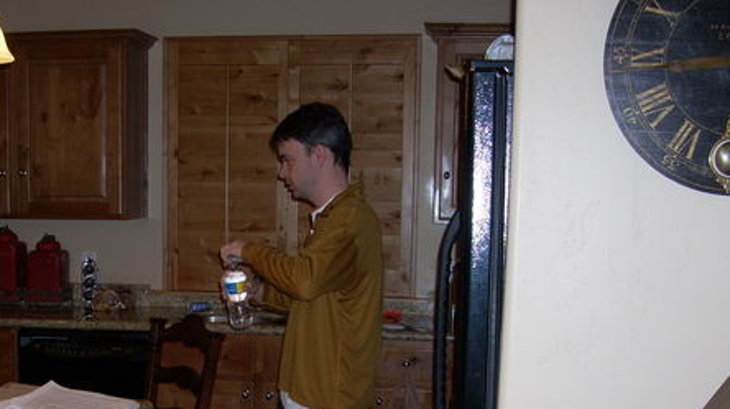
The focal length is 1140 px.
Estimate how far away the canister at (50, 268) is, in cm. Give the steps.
Edge pixels: (48, 234), (48, 302)
Physical size ≈ 30.6 cm
Size in pixels = 302 - 234 = 68 px
Depth = focal length * physical size / size in pixels = 1140 * 30.6 / 68 = 513.0 cm
